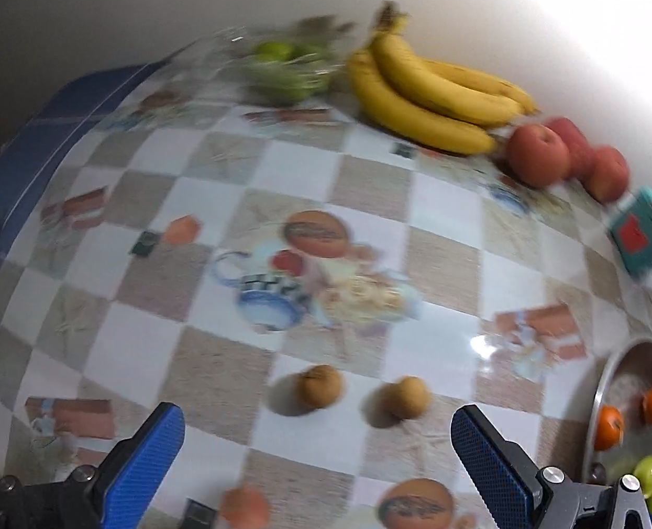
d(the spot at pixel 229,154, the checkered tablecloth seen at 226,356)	18 cm.
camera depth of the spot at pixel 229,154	28 cm.
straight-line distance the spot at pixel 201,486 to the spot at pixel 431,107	36 cm.
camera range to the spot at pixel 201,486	15 cm.
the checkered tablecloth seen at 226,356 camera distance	19 cm.
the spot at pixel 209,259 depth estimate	22 cm.
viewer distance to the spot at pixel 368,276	23 cm.
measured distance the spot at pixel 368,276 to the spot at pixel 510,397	14 cm.
